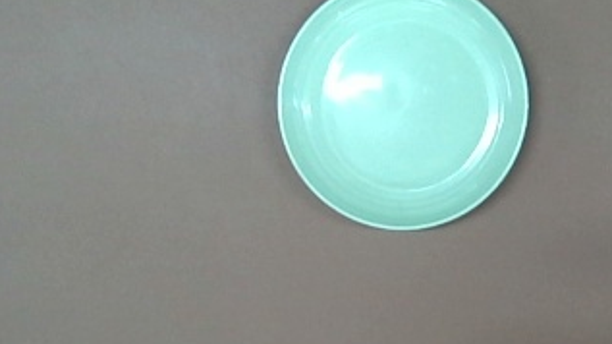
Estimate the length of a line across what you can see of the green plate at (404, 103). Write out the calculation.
Actual span ≈ 20.0 cm
Edges: (277, 103), (528, 103)
Span in the image = 528 − 277 = 251 px
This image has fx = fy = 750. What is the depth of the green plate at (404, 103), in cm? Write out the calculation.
Distance = focal length × actual span / span in the image = 750 × 20.0 / 251 = 59.8 cm
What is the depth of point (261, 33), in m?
0.61
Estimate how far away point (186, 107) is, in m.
0.63
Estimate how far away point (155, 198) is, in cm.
63.8
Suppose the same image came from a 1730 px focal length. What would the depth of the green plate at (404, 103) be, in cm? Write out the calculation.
Distance = focal length × actual span / span in the image = 1730 × 20.0 / 251 = 137.8 cm
